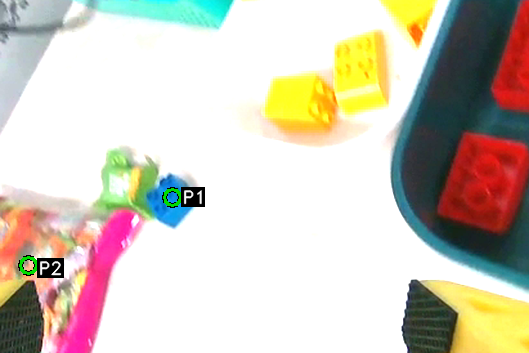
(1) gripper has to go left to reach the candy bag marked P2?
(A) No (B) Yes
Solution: (B)
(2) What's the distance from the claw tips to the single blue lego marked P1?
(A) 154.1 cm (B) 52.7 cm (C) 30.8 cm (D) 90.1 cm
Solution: (C)
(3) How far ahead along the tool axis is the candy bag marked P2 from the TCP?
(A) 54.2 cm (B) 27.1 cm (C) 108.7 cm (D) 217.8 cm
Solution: (B)
